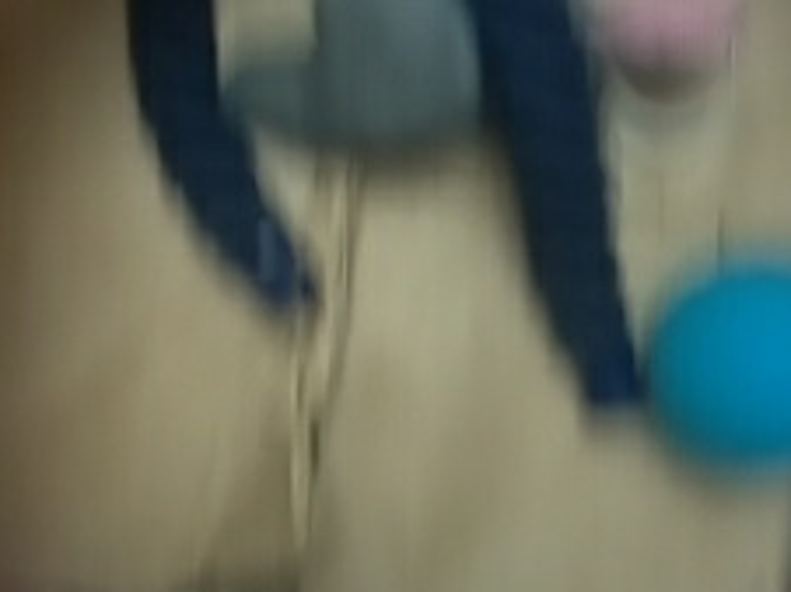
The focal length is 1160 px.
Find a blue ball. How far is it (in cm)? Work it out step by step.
Location: (764, 341)
Edge pixels: (759, 260), (759, 467)
Apparent size = 467 − 260 = 207 px
Physical size ≈ 3.7 cm
Depth = focal length × physical size ÷ apparent size = 1160 × 3.7 ÷ 207 = 20.7 cm
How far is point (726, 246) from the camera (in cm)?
23.4
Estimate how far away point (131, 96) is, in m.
0.235
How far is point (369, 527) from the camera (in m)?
0.235
